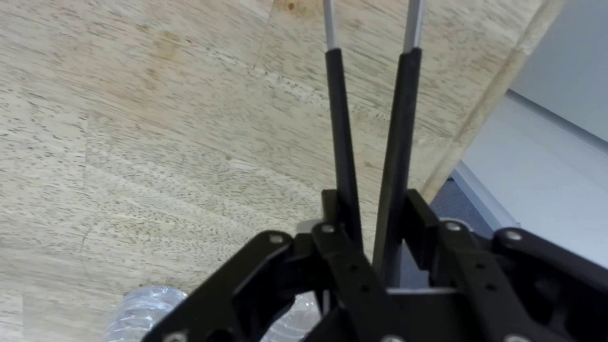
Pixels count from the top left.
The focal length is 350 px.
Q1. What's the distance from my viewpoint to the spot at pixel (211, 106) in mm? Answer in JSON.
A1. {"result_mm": 219}

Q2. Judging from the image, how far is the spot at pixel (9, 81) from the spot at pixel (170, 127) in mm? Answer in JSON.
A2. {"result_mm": 94}

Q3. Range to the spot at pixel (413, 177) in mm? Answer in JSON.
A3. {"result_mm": 245}

